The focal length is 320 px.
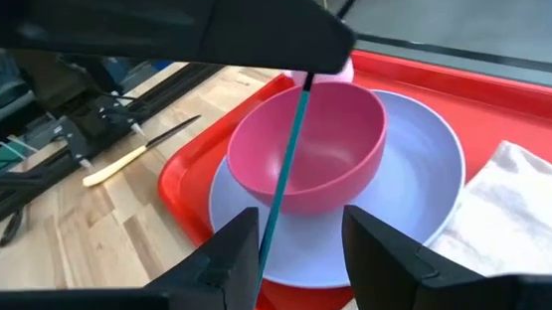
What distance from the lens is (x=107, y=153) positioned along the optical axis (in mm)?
572

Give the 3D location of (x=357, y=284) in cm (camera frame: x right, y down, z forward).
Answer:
(2.2, 3.5, 8.7)

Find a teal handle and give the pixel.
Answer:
(278,199)

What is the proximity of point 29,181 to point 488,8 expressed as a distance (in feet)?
8.485

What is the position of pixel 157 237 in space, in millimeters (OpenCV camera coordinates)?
(-144, 101, 385)

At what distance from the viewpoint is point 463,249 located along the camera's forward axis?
25.2 cm

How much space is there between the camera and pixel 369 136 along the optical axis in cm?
30.6

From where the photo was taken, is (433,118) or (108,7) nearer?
(108,7)

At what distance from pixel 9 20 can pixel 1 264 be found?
55.2 centimetres

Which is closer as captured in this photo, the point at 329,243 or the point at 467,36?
the point at 329,243

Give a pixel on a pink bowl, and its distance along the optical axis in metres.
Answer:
[307, 147], 0.354 metres

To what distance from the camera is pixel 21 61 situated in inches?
17.73

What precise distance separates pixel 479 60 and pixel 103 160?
193.2 centimetres

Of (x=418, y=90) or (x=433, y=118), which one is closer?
(x=433, y=118)

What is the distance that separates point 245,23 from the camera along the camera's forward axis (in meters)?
0.073

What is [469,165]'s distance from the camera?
312 mm

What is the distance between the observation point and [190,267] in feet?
0.207

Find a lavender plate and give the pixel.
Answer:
(422,183)

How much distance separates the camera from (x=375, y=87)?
0.447m

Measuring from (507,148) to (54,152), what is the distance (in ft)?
2.448
